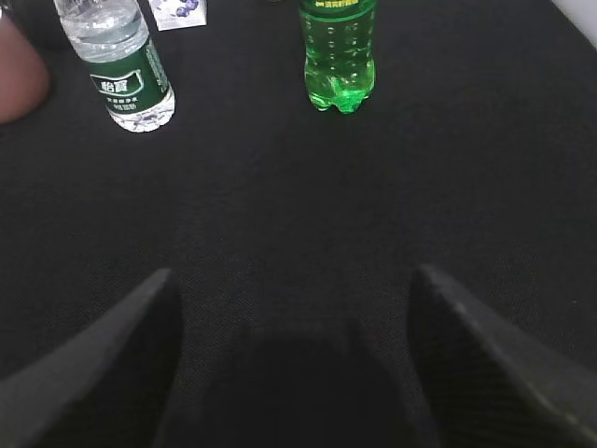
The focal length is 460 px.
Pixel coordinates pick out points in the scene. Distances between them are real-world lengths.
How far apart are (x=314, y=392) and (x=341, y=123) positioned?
20.3 cm

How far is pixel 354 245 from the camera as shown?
0.924 ft

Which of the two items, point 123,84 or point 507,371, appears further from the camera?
point 123,84

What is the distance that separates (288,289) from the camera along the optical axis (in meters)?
0.267

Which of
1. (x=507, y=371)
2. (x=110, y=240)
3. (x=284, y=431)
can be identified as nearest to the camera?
(x=507, y=371)

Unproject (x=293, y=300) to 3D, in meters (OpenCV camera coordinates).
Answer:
(-0.004, 0.053, 0.262)

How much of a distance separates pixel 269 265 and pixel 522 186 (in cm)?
17.2

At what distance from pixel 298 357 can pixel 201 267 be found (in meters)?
0.084

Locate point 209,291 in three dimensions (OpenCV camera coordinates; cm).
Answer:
(-5.4, 5.0, 27.1)

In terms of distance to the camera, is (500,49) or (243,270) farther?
(500,49)

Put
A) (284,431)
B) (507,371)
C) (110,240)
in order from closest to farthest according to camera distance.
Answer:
(507,371), (284,431), (110,240)

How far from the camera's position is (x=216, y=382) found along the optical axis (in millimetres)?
237

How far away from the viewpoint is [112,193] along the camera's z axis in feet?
1.084

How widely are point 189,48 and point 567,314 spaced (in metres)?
0.385

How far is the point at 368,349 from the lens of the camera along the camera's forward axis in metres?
0.241

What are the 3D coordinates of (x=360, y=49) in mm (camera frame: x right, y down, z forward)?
(41, -108, 317)

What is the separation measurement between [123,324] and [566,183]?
11.60 inches

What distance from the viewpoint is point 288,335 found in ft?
0.819

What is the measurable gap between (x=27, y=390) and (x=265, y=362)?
0.593ft

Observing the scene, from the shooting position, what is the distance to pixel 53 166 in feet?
1.166

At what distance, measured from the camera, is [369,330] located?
0.247m

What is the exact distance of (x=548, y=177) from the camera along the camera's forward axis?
302 mm
